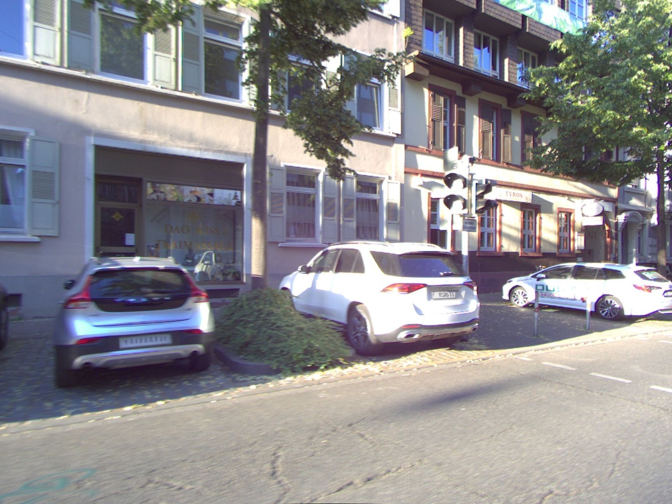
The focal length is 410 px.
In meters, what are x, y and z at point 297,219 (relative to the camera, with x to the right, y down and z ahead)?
(-1.26, -1.02, 13.50)

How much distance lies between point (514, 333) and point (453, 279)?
8.56 ft

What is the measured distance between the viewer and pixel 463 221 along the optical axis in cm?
766

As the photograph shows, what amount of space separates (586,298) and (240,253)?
9.76 metres

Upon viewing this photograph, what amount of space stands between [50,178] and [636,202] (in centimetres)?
2743

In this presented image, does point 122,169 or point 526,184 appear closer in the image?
point 122,169

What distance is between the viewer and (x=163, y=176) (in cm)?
1100

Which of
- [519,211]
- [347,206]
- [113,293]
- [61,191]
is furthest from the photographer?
[519,211]

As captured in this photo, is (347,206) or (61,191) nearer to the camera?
(61,191)

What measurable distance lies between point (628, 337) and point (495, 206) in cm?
1025

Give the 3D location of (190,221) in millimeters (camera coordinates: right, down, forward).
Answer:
(-4277, -842, 12102)

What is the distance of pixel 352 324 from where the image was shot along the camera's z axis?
6.81m

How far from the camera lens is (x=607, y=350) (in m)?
6.94

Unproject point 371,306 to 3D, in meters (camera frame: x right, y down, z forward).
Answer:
(0.53, 0.80, 6.29)

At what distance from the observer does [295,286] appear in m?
8.68

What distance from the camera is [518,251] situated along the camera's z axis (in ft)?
60.5

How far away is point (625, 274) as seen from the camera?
35.0 ft

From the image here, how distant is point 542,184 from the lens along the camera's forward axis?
759 inches

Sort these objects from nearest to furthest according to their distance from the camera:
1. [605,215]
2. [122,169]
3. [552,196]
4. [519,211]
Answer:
[122,169], [519,211], [552,196], [605,215]

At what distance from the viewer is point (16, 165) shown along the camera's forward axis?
9.74 metres

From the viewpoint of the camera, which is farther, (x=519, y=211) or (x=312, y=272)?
(x=519, y=211)

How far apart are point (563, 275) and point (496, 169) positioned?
7045 mm

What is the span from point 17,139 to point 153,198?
10.5 feet
